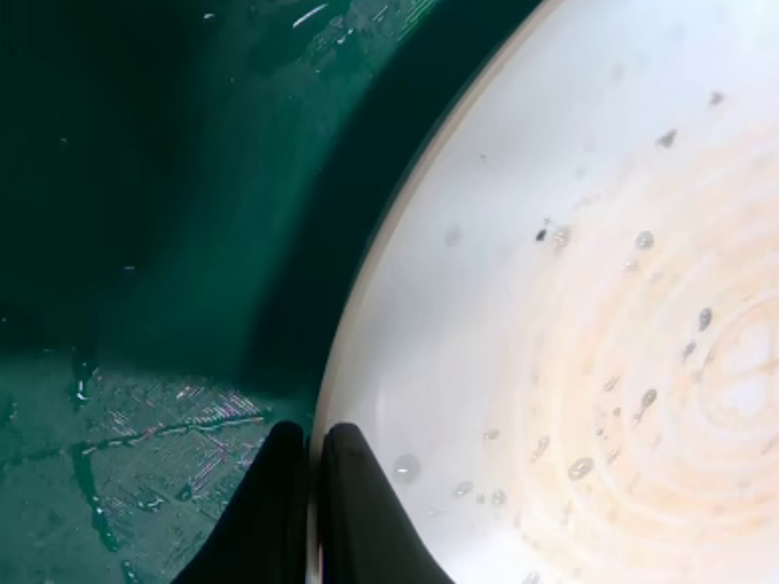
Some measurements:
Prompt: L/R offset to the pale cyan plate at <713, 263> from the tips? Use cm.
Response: 6.9 centimeters right or so.

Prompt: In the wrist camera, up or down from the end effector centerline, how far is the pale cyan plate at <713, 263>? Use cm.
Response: Offset is 1.8 centimeters up.

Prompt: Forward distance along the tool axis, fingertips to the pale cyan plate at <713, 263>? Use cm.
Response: 2.6 centimeters along the approach axis.

